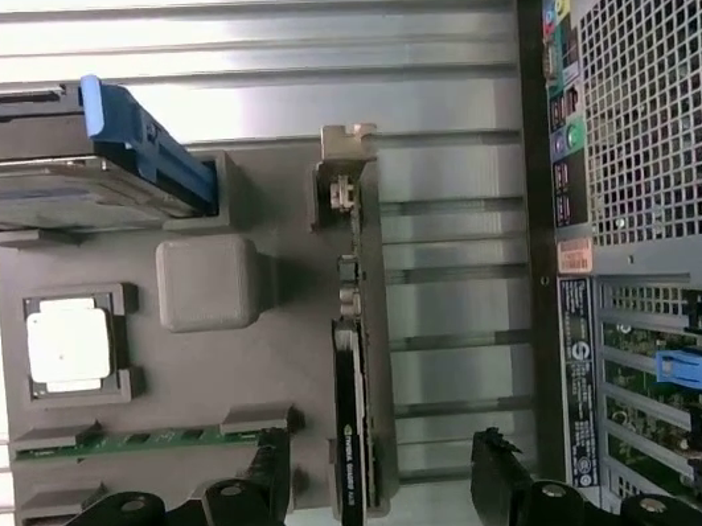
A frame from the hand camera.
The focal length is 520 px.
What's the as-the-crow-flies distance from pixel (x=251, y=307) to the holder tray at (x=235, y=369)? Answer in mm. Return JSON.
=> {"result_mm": 148}
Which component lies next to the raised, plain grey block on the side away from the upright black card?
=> A square processor chip with a silver metal lid lies next to the grey block.
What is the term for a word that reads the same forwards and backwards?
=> A palindrome.
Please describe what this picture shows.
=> The picture shows a robot gripper above a grey holder containing computer parts, including a processor, a green circuit stick and a black card, with an open computer case standing to the right on a ribbed metal surface.
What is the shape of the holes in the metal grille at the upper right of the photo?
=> The holes in the grille are square.
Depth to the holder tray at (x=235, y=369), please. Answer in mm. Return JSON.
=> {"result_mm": 298}
